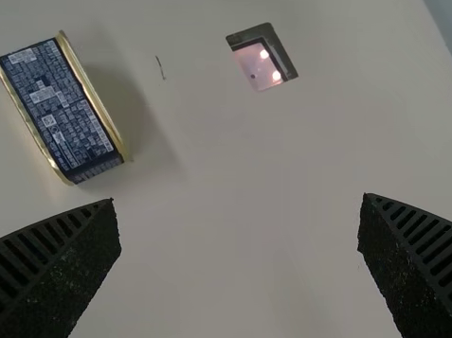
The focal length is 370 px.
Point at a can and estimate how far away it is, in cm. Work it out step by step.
Location: (63, 111)
Edge pixels: (27, 47), (96, 173)
Apparent span = √((96 − 27)² + (173 − 47)²) = 144 px
Physical span ≈ 9.6 cm
Depth = focal length × physical span ÷ apparent span = 370 × 9.6 ÷ 144 = 24.7 cm
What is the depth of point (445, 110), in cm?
42.5
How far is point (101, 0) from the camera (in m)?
0.327
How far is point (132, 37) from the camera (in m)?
0.330
